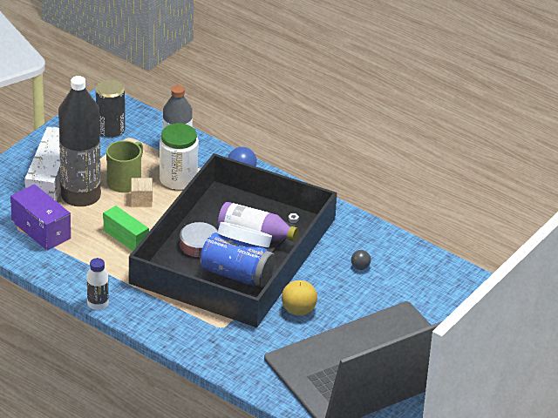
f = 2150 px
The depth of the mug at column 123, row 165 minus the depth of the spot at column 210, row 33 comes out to -1.8 m.
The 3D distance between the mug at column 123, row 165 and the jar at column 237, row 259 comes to 0.4 m.
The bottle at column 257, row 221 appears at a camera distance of 4.6 m.
